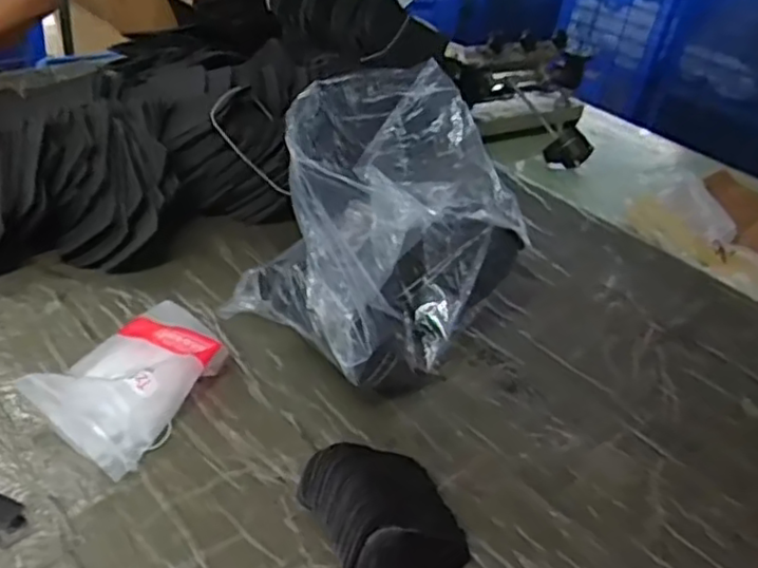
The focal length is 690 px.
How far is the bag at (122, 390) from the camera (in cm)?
58.7
